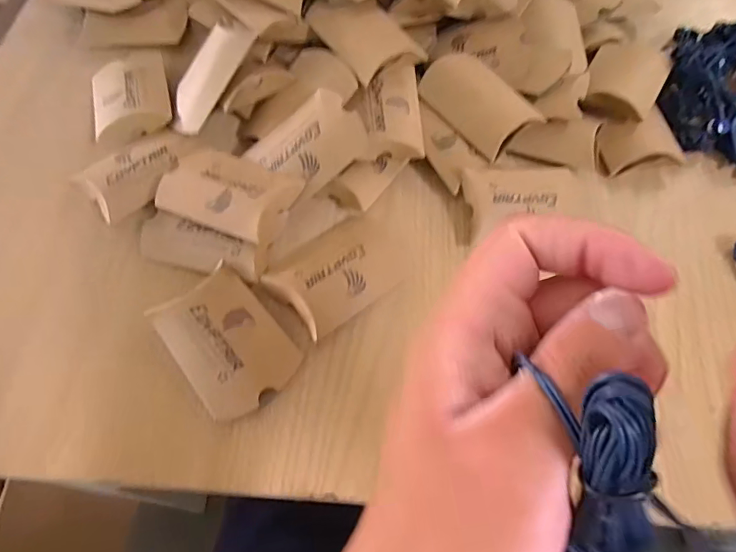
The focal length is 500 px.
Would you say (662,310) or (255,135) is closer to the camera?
(662,310)

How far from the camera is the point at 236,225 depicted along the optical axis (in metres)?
0.312

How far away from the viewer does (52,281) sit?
324 mm

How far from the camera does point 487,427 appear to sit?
0.120 meters

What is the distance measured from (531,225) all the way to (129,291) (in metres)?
0.266

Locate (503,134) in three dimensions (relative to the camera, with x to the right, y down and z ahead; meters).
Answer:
(0.097, -0.101, 0.357)

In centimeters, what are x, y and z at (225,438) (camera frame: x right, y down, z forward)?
(-7.9, 9.0, 27.6)

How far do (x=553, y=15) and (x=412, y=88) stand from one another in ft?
0.457

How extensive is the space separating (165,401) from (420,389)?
20.7 centimetres

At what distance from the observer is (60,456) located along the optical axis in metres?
0.272

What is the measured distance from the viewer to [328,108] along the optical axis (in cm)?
33.3

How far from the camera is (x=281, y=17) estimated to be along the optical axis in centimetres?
35.9

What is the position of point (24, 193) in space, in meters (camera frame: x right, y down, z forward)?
(-0.237, -0.057, 0.344)

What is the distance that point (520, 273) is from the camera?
0.148 meters

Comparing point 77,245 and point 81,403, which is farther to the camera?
point 77,245

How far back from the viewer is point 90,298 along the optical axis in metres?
0.321

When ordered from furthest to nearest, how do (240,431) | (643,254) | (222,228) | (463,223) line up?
1. (463,223)
2. (222,228)
3. (240,431)
4. (643,254)

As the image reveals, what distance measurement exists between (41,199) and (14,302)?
0.074 metres

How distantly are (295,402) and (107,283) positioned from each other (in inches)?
5.87

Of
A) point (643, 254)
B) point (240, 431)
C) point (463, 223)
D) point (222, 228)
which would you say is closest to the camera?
point (643, 254)

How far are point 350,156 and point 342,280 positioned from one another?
0.087 metres

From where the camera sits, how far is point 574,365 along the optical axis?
0.124m

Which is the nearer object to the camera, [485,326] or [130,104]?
[485,326]
